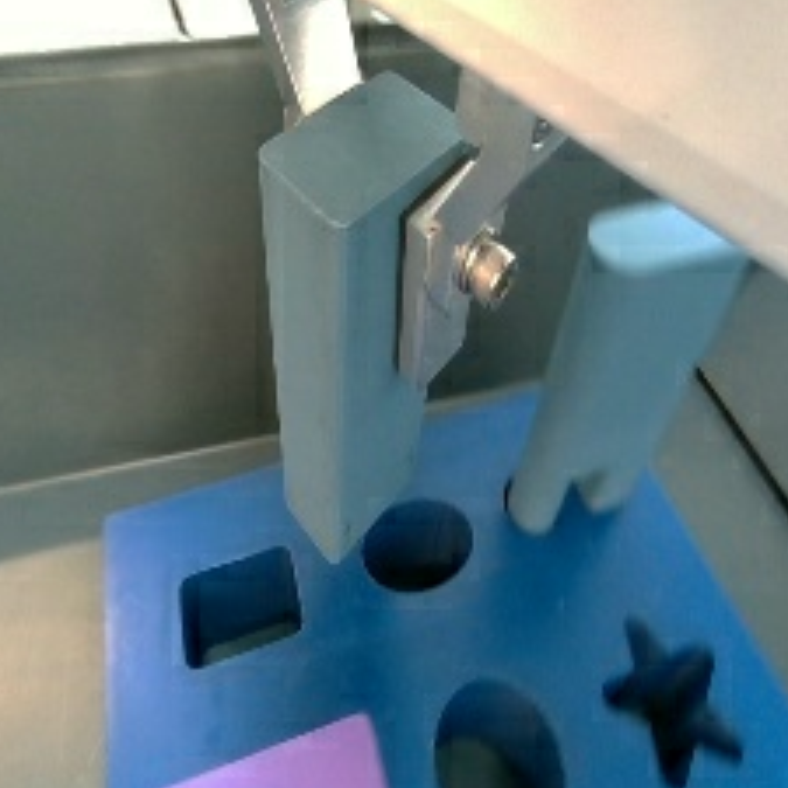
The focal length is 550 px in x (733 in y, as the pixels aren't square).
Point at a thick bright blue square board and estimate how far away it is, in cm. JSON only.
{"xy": [541, 618], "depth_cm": 20.4}
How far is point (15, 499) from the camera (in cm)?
28.0
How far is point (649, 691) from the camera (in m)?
0.193
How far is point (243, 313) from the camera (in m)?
0.277
